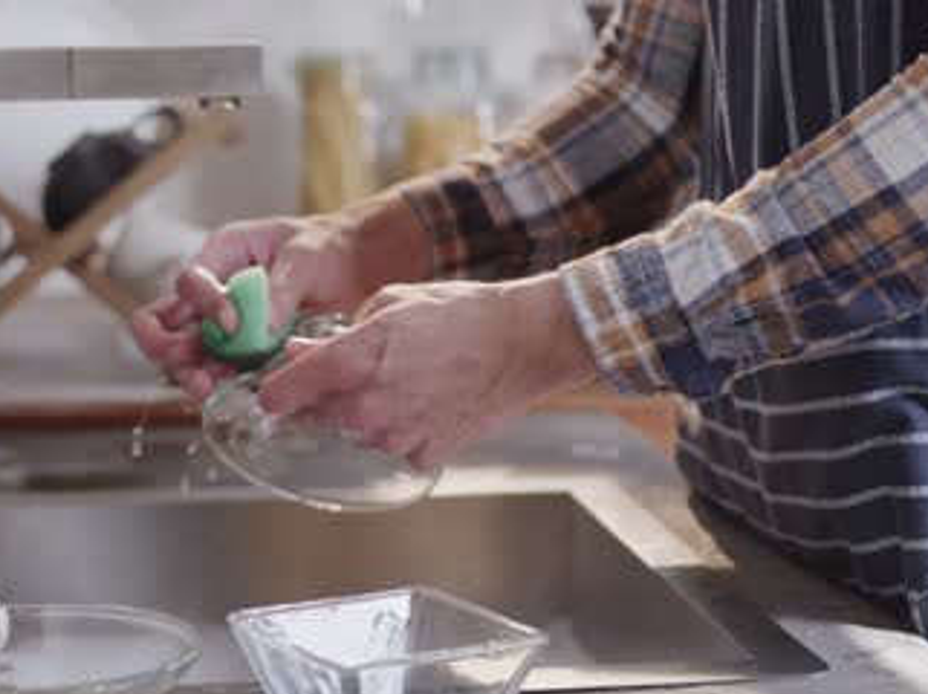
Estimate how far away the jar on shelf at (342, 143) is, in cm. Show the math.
Opposite edges: (335, 54), (339, 207)
True span ~ 14.4 cm
Span in the image = sqrt((339 - 335)**2 + (207 - 54)**2) = 153 px
Focal length ~ 2860 px
Distance from the camera = focal length * true span / span in the image = 2860 * 14.4 / 153 = 269.2 cm
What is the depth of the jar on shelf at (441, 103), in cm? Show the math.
Opposite edges: (444, 45), (444, 165)
True span ~ 11.7 cm
Span in the image = 165 - 45 = 120 px
Distance from the camera = focal length * true span / span in the image = 2860 * 11.7 / 120 = 278.9 cm
